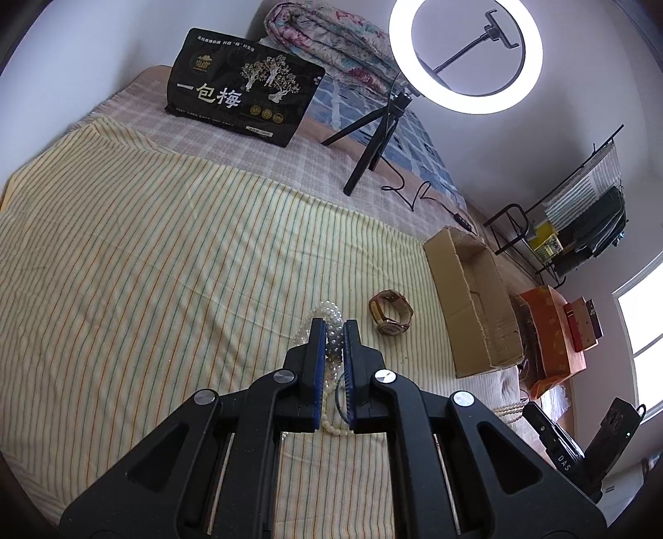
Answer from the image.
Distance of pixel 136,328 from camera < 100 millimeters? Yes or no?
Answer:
No.
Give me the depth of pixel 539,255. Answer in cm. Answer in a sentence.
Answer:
In this image, the depth of pixel 539,255 is roughly 177.6 centimeters.
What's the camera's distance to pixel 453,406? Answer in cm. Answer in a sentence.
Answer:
Relative to the camera, pixel 453,406 sits at a depth of 6.2 centimeters.
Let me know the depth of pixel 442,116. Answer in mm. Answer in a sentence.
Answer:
The range from the camera to pixel 442,116 is 1412 millimeters.
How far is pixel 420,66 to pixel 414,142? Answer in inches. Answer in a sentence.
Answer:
The distance separating pixel 420,66 and pixel 414,142 is roughly 28.1 inches.
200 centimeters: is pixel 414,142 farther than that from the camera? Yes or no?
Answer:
No.
